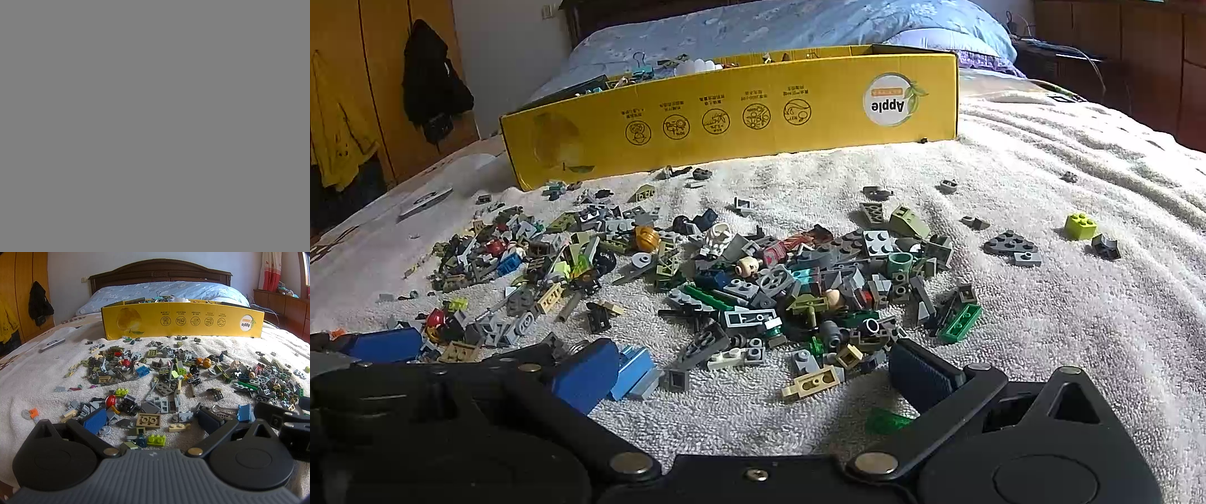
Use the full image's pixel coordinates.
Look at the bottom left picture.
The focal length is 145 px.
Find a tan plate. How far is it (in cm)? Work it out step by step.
Pixel: (148, 420)
Edges: (136, 420), (160, 422)
Size in pixels = √((160 − 136)² + (422 − 420)²) = 24 px
Actual size ≈ 2.4 cm
Distance from the camera = focal length × actual size / size in pixels = 145 × 2.4 / 24 = 14.5 cm
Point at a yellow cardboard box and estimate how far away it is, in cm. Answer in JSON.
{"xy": [182, 320], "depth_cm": 35.6}
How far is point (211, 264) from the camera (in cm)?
155.5
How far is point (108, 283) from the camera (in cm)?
177.8
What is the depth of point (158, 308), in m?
0.336
